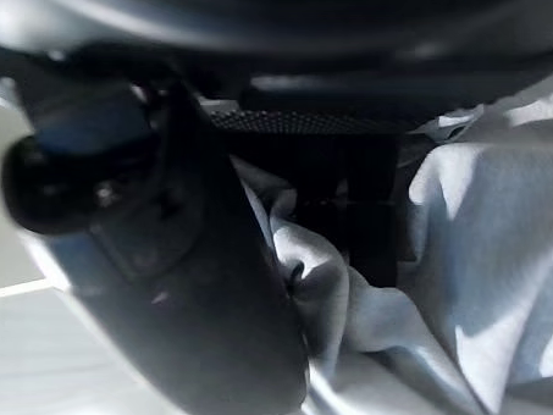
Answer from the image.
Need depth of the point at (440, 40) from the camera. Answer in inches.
2.2 inches
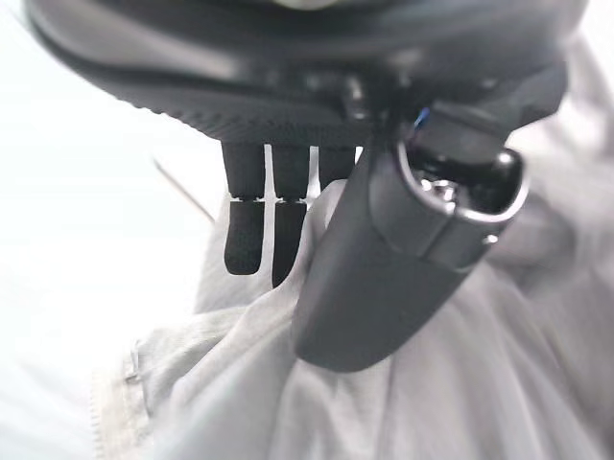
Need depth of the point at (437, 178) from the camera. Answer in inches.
2.4 inches
